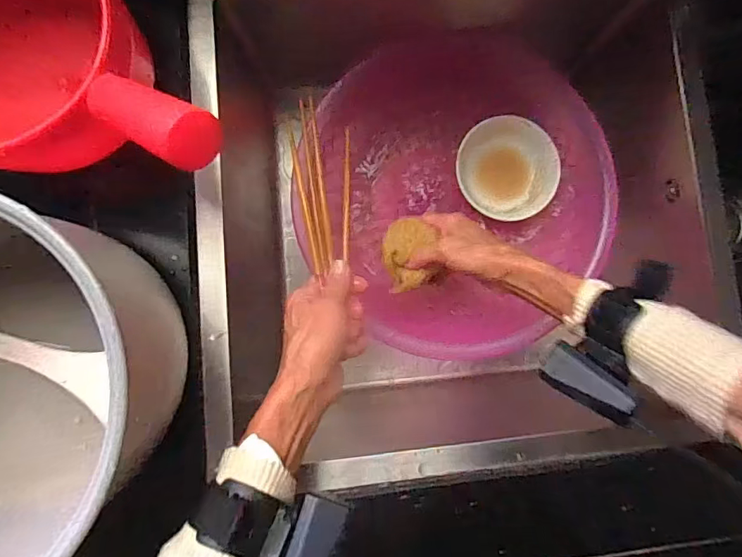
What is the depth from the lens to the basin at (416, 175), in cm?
57.7
